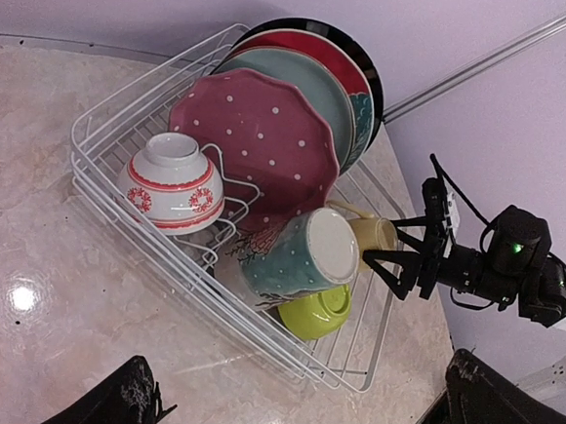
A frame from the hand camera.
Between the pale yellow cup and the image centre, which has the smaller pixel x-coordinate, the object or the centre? the centre
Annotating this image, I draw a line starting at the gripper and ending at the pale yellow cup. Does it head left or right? right
